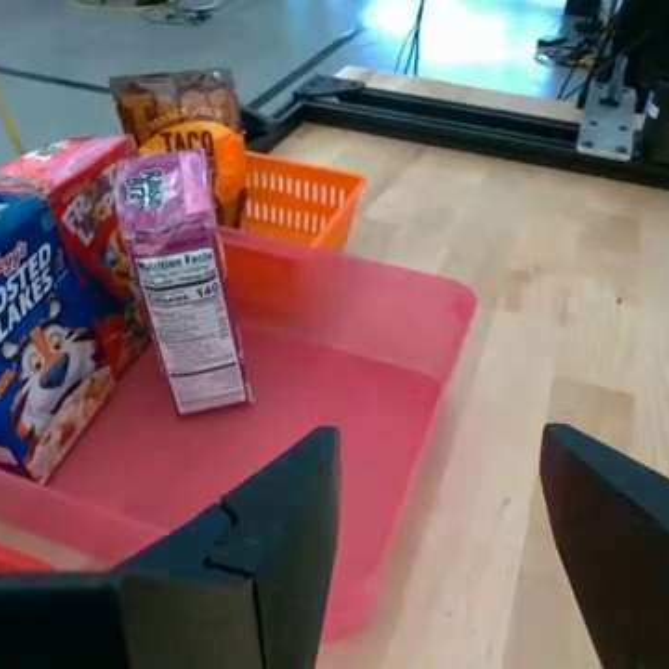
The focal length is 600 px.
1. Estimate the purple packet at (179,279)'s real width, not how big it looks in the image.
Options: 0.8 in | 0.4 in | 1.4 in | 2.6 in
1.4 in
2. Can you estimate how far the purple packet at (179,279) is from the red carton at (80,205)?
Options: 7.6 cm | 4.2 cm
7.6 cm
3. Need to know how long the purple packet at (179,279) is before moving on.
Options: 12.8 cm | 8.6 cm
12.8 cm
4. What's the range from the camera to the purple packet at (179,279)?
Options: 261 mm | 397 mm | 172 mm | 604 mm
261 mm
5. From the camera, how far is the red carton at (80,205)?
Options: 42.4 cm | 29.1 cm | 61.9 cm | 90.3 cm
29.1 cm
